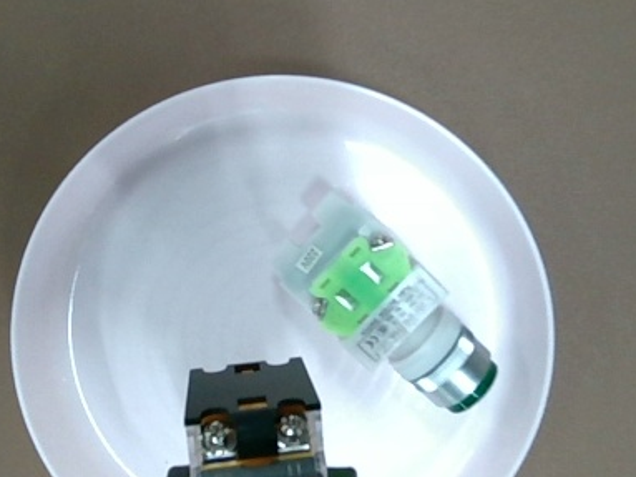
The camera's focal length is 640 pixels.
camera range gap pixel <251, 107> over the orange switch @ <254, 427> (centimeters) = 8
pixel <93, 293> observed depth (centimeters) = 22
the pink plate @ <151, 283> z distance from camera (centimeters) = 23
